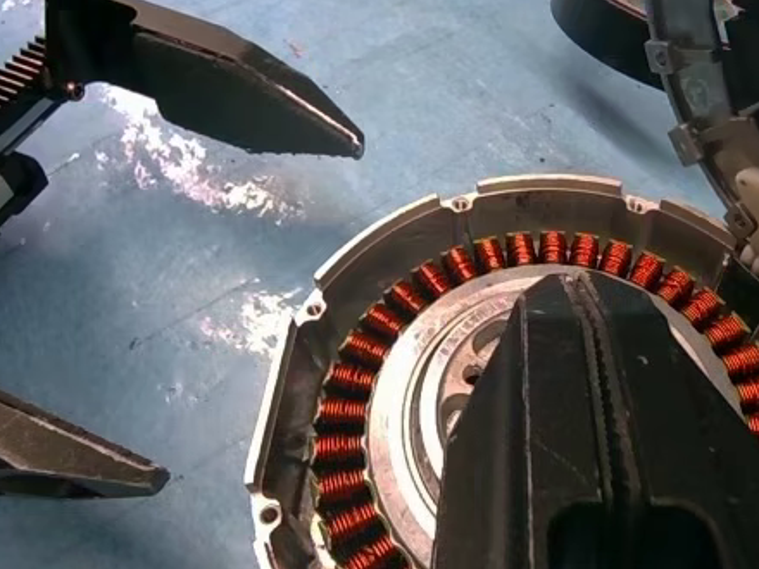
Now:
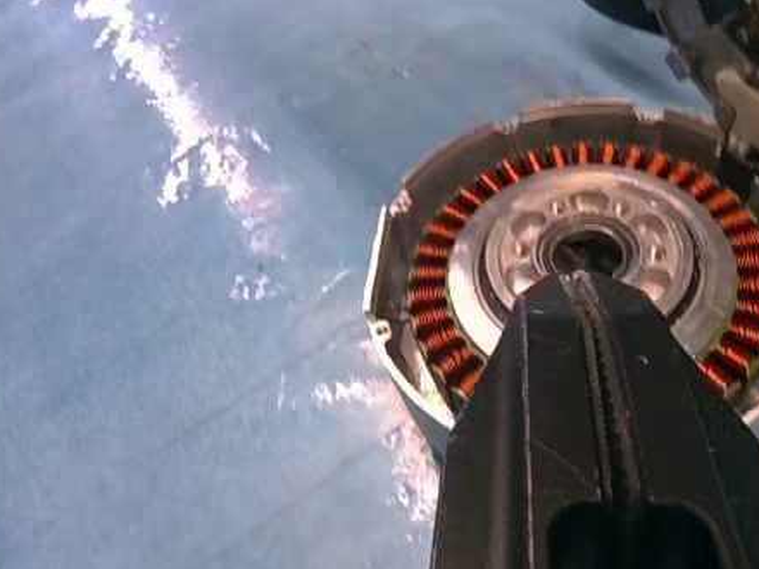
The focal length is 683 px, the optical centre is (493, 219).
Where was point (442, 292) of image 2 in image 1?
[359, 443]
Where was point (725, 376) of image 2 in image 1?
out of view
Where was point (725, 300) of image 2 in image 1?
hidden
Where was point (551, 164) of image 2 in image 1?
[512, 260]
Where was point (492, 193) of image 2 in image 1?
[435, 297]
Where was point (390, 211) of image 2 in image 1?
[297, 320]
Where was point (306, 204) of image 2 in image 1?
[200, 259]
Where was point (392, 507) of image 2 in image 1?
out of view
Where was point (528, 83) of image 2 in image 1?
[487, 117]
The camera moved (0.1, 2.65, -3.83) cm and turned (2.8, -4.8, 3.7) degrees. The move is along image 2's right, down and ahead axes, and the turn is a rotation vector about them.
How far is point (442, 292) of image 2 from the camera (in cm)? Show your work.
Same point in image 1: (359, 443)
Lens distortion: small
Without the rotation = (359, 443) rotated by (-2.8, 4.8, -3.7) degrees = (432, 484)
Parallax in y = 484 - 292 = 192 px
Pixels from centre = 484 - 219 = 265 px
Depth = (focal length · move down - pixels from centre · move ahead) / parallax = (683 · 2.65 - 265 · (-3.83)) / 192 = (1809.95 - (-1014.95)) / 192 = 2824.9 / 192 = 14.7 cm
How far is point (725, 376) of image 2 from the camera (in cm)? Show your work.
Same point in image 1: out of view, so can't triangulate
Estimated depth ≈ 12.8 cm
